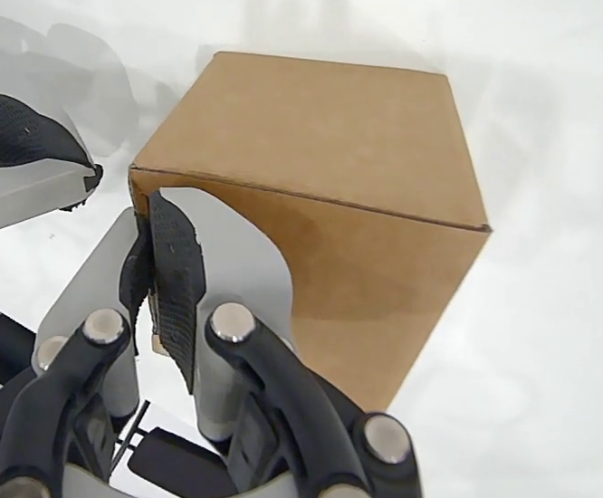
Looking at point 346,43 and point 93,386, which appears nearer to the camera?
point 93,386

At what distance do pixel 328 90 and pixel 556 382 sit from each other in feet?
0.65

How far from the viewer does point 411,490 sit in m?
0.07

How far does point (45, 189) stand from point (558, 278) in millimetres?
206

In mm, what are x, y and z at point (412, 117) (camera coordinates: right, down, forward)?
(32, -39, 137)

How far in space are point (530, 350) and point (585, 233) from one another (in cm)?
7.5

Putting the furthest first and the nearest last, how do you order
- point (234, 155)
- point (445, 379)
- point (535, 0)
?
1. point (445, 379)
2. point (535, 0)
3. point (234, 155)

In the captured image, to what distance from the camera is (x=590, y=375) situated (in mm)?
243

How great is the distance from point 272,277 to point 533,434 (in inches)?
10.37

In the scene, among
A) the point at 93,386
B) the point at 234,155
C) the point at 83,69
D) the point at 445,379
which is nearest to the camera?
the point at 93,386

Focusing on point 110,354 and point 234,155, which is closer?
point 110,354

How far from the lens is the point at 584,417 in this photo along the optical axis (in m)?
0.27

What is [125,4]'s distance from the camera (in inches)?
5.75

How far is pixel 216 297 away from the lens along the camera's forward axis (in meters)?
0.08

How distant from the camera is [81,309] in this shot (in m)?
0.08

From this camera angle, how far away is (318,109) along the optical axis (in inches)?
5.33

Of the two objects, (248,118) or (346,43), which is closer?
(248,118)

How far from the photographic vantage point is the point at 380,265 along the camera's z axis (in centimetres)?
11.1

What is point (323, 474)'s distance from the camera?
67 mm

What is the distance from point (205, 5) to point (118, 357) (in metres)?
0.13

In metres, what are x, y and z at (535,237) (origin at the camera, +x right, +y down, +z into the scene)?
(0.090, -0.004, 0.193)

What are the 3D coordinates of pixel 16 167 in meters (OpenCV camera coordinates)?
(-0.092, -0.025, 0.123)
